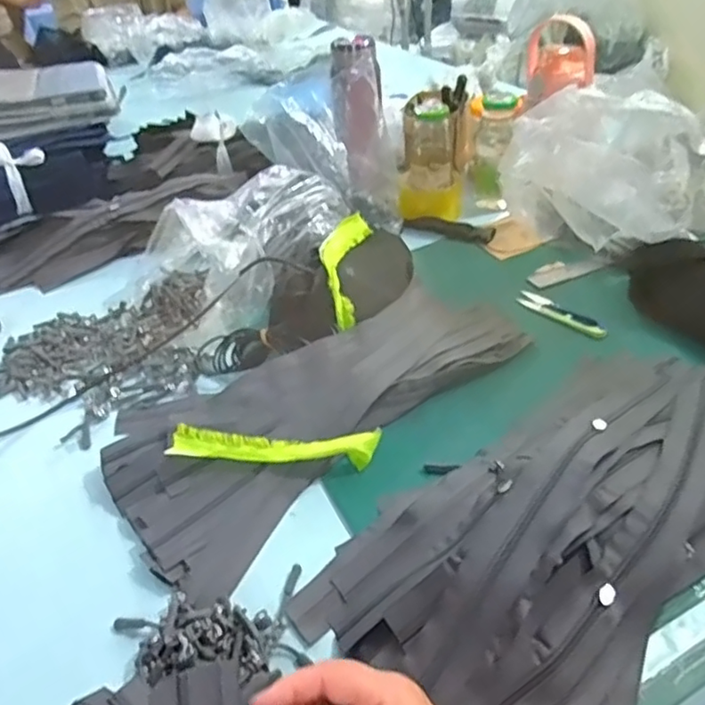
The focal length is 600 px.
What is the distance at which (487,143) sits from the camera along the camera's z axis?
2.967 ft

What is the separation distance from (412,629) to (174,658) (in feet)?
0.539

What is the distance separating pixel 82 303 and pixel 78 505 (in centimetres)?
36.8

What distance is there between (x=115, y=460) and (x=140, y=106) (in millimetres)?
1230

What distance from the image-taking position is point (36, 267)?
34.60 inches

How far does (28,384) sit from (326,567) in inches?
16.71

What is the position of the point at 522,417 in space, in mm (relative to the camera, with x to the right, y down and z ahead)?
(165, 64, 585)

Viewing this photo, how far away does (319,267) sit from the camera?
26.76 inches

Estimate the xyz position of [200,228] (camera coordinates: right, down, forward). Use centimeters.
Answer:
(-18.1, -14.8, 71.8)

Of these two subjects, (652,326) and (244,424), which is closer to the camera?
(244,424)

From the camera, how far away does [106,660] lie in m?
0.435

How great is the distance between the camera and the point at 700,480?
0.466 m

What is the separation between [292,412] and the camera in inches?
22.52

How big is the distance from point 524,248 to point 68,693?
717mm

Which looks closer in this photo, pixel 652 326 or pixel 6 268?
pixel 652 326

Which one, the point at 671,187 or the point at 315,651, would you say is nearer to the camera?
the point at 315,651

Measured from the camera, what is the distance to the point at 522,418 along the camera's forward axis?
583 mm

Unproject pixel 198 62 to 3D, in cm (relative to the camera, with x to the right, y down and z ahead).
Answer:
(-40.1, -75.3, 156.3)

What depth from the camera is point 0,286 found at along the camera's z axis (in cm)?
86.4

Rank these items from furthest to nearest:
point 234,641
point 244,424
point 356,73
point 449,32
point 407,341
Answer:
1. point 449,32
2. point 356,73
3. point 407,341
4. point 244,424
5. point 234,641

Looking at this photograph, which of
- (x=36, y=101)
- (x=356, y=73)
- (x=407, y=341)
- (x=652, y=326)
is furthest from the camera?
(x=36, y=101)

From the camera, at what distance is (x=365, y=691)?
0.330 metres

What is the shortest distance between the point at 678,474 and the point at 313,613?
0.295 metres
